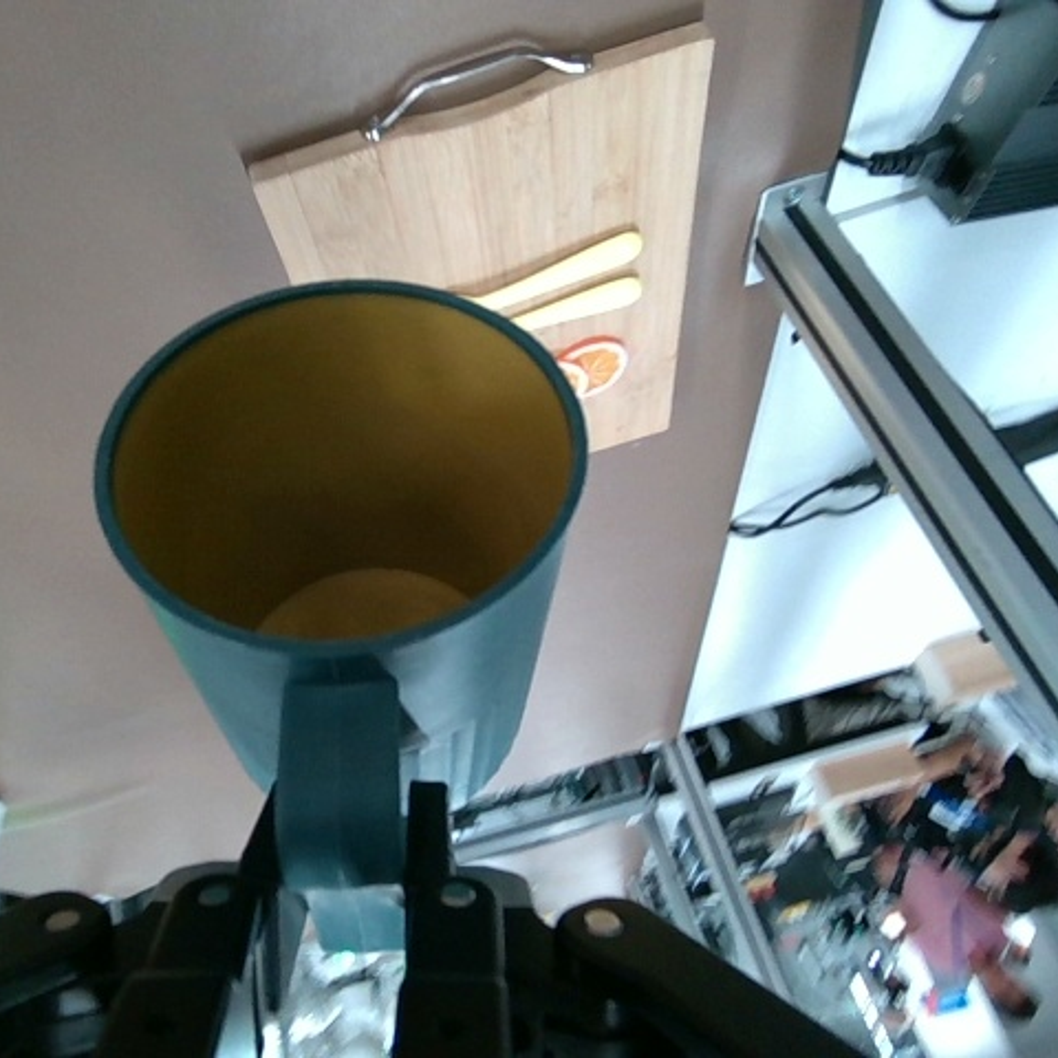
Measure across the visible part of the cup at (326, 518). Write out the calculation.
Real size ~ 10.3 cm
Edge pixels: (257, 781), (389, 283)
Size in pixels = sqrt((389 - 257)**2 + (781 - 283)**2) = 515 px
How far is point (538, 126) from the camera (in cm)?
43.5
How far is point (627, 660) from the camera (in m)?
1.192
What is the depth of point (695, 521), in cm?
88.5
